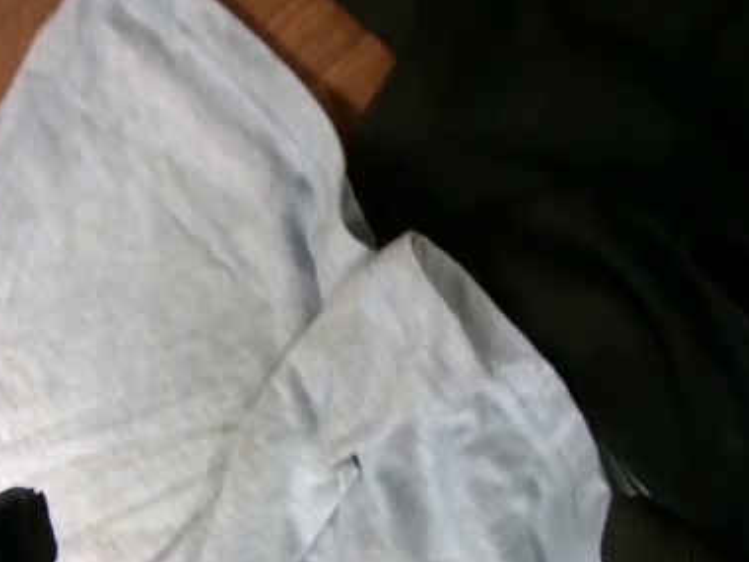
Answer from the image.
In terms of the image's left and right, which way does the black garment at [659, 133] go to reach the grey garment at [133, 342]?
Left.

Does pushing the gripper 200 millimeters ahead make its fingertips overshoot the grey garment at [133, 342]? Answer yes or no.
Yes.

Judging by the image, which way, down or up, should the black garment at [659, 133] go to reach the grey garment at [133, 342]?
Down.

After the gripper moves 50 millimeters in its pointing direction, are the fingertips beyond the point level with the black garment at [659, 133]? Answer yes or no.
No.

